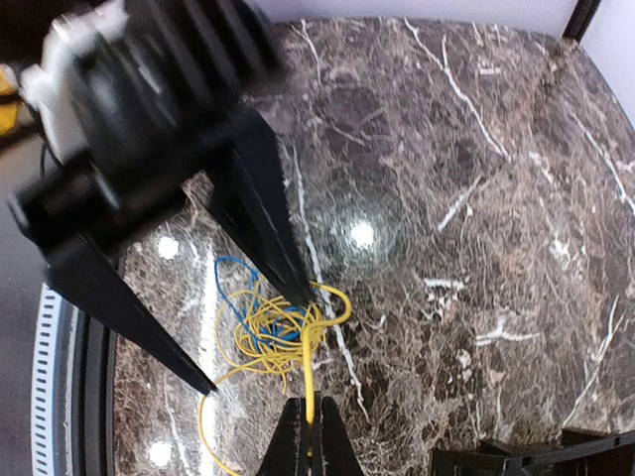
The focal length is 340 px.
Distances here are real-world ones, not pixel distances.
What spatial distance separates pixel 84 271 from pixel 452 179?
33.2 cm

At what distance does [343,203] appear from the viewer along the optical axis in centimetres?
32.9

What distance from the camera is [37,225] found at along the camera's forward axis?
0.289 feet

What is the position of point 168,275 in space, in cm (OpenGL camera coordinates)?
(-13.8, -3.6, -31.6)

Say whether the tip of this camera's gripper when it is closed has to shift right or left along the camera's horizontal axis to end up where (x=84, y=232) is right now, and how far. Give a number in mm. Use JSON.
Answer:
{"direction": "left", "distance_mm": 78}

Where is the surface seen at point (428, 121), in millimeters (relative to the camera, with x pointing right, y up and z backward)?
(138, 135, -361)

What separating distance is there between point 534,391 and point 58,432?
48.0 cm

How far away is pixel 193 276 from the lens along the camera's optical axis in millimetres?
314

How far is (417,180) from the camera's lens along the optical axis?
0.332 m

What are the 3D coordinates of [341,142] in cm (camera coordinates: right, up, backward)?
(3.6, 10.4, -35.7)

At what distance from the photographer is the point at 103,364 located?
285mm

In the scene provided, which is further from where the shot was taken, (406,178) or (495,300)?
(406,178)

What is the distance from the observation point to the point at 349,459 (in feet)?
0.204

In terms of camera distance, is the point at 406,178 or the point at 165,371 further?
the point at 406,178

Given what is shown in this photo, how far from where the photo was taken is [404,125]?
361mm

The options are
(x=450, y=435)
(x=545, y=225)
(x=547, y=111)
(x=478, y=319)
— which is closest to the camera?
(x=450, y=435)

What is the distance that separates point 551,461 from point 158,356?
0.250 metres

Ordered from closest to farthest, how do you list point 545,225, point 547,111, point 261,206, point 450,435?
point 261,206 → point 450,435 → point 545,225 → point 547,111

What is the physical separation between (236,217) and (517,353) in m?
0.271

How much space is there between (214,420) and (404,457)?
0.543ft

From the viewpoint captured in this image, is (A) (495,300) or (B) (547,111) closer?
(A) (495,300)

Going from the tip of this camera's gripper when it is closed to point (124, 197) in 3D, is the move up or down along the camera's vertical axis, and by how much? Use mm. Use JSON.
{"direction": "up", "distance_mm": 67}

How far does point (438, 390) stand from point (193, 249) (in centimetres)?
26.2

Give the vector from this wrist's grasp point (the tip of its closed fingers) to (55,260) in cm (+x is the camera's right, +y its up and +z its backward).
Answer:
(-8.2, 4.5, 0.4)

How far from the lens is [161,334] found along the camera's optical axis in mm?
114

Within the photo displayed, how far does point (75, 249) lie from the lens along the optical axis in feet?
0.306

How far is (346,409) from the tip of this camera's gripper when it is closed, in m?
0.190
